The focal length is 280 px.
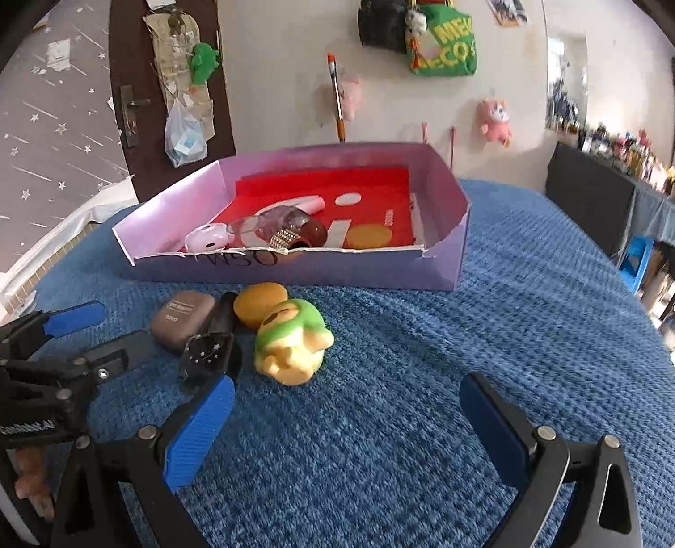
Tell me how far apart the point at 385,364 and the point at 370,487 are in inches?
2.67

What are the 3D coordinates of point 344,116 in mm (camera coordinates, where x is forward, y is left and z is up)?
(1150, -29, 753)

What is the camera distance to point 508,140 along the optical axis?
105.3 cm

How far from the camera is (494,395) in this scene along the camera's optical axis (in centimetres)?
7.7

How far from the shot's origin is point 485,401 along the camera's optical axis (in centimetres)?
7.7

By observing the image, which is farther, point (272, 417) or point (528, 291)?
point (528, 291)

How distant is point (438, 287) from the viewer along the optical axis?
18.3 centimetres

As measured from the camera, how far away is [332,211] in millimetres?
312

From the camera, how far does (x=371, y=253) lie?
16.9 cm

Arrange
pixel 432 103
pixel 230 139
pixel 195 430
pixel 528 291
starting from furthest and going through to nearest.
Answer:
pixel 230 139 → pixel 432 103 → pixel 528 291 → pixel 195 430

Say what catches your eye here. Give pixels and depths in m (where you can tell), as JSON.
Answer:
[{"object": "toy", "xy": [292, 339], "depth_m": 0.126}, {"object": "dark side table", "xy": [613, 201]}, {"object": "blue cloth", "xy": [524, 321], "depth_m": 0.152}, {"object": "red floor", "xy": [367, 194], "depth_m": 0.335}, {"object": "grey case", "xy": [182, 319], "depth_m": 0.164}]

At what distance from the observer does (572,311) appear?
151mm

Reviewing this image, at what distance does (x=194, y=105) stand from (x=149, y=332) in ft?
4.023

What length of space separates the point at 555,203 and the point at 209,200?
1.561 m

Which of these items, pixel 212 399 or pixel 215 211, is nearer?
pixel 212 399

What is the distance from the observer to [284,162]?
0.359 metres

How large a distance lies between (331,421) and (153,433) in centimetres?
8.4

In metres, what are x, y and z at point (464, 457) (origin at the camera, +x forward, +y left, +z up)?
(0.093, -0.057, -0.082)
